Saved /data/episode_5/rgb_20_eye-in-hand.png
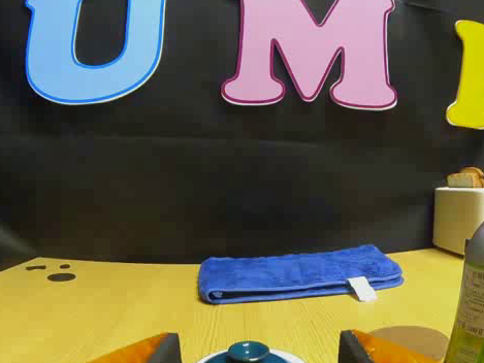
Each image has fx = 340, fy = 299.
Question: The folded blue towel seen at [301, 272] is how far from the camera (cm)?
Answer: 53.4

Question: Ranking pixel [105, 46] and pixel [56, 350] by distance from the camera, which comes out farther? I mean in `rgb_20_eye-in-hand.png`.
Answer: pixel [105, 46]

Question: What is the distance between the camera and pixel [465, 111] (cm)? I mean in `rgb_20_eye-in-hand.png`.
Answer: 62.9

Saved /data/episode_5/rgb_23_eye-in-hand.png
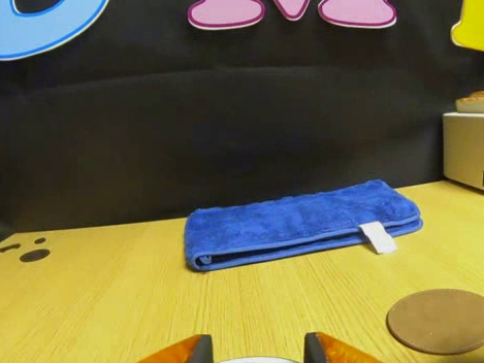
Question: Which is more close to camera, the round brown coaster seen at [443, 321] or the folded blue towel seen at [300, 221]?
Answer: round brown coaster

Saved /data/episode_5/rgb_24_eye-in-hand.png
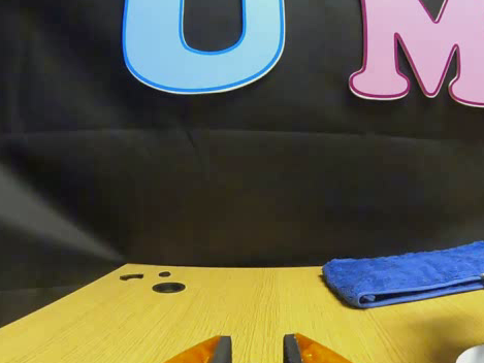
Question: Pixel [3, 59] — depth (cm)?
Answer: 52.0

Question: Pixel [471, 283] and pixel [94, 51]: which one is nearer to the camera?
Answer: pixel [471, 283]

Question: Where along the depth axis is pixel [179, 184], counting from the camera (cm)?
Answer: 60.3

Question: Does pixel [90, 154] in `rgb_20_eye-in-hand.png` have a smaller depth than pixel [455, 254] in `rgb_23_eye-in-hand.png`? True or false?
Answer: False.

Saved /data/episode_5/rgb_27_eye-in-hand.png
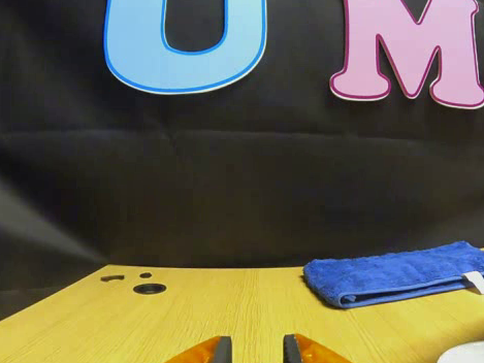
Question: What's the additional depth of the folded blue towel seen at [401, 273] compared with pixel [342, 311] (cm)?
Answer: 7.2

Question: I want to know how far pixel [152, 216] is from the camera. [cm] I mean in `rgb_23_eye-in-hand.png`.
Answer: 60.9

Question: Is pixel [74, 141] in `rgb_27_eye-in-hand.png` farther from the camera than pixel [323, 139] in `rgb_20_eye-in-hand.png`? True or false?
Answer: False.

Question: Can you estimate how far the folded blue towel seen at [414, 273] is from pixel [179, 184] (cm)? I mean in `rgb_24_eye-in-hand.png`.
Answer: 45.1

